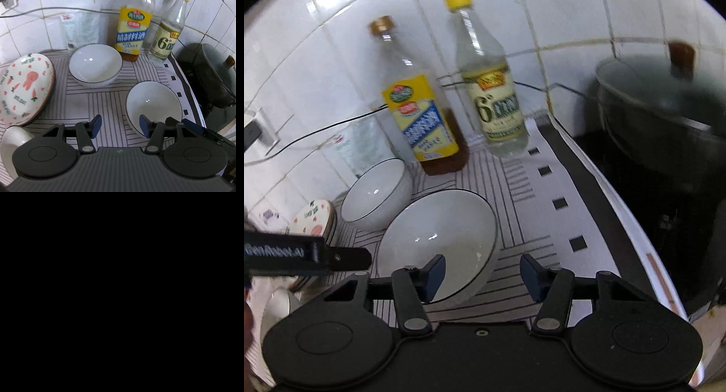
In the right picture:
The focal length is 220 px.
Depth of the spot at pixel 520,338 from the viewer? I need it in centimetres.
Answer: 5.2cm
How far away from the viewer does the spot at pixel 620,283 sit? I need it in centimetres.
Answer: 7.5cm
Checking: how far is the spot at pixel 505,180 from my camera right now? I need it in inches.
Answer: 11.8in
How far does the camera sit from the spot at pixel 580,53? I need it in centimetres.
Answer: 29.4cm
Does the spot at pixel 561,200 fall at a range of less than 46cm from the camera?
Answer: yep
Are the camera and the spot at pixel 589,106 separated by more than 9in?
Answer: yep
